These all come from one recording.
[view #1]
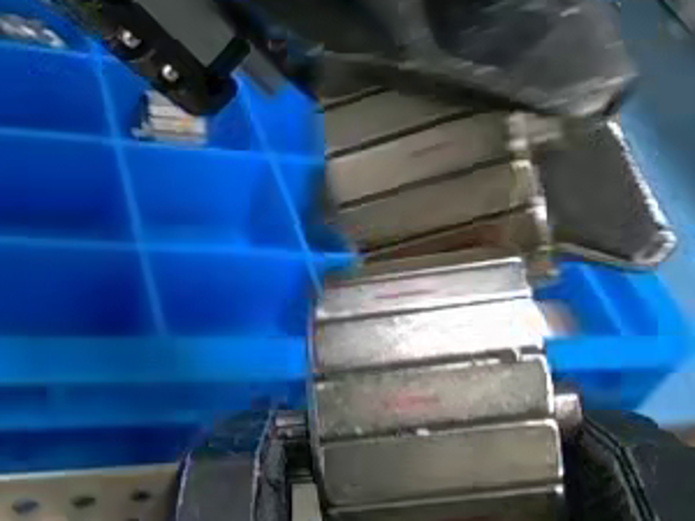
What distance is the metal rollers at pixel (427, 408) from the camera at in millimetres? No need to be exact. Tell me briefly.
Maybe 84 mm.
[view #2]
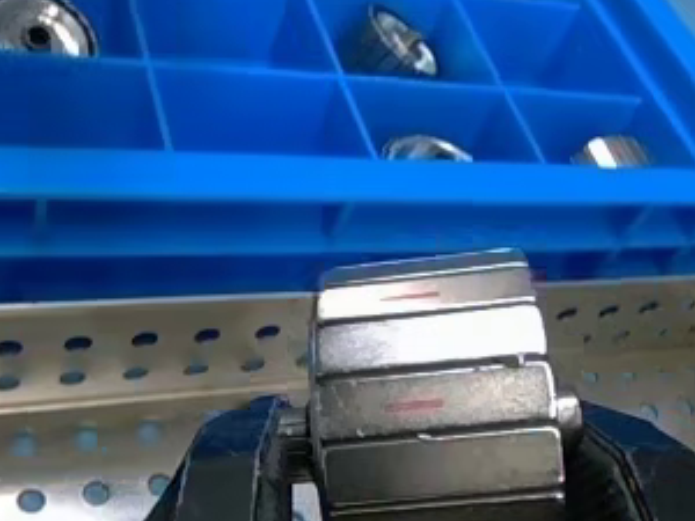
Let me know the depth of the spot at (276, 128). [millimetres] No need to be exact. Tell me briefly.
About 271 mm from the camera.
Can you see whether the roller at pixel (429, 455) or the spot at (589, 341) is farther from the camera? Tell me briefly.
The spot at (589, 341), by depth.
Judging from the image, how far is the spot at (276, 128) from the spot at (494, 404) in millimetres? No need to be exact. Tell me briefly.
Around 197 mm.
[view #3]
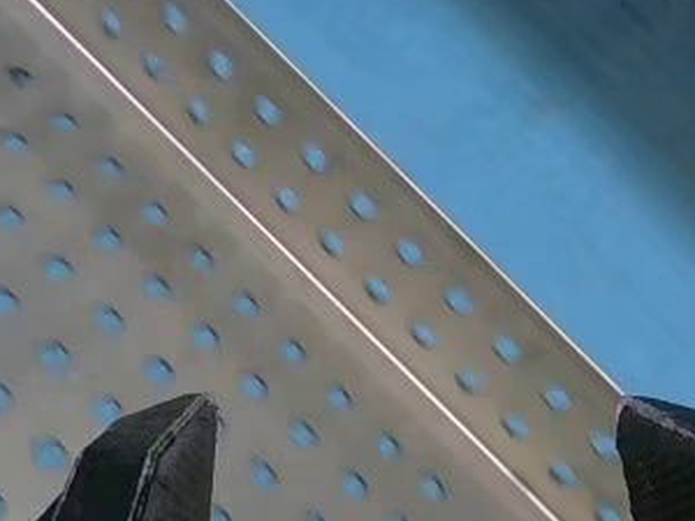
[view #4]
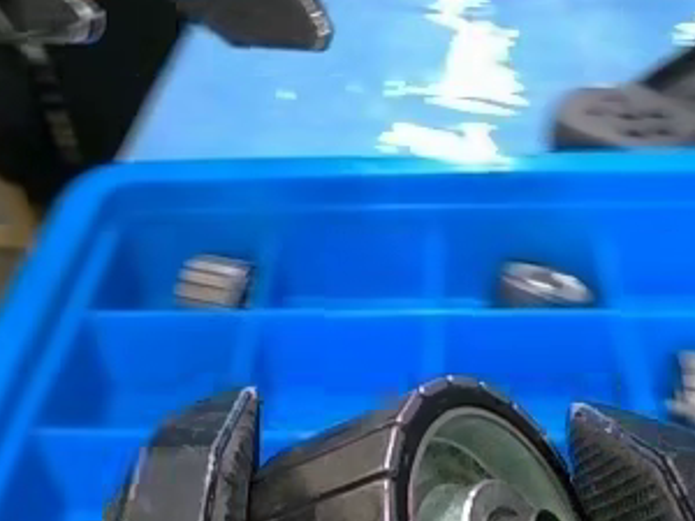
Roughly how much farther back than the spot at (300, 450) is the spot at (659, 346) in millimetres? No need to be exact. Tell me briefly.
Estimated 153 mm.
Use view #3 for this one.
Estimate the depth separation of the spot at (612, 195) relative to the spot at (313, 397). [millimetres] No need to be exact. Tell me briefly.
by 102 mm
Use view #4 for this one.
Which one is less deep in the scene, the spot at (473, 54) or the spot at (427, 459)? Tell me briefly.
the spot at (427, 459)
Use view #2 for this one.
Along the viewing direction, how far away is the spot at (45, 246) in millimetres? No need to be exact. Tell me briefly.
Somewhere near 196 mm.
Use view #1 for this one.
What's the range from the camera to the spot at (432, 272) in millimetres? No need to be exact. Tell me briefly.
It's about 91 mm away.
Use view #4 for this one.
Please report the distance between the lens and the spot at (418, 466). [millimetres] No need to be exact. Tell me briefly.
It's 84 mm away.
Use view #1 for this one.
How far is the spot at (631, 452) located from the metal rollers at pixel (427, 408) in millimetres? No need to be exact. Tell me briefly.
Looks like 18 mm.
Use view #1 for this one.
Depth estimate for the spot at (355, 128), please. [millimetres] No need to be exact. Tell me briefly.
About 98 mm from the camera.
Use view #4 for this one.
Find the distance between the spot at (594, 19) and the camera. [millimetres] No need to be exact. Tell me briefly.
494 mm or so.
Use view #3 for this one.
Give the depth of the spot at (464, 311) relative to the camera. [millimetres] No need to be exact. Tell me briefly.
The camera is 195 mm from the spot at (464, 311).
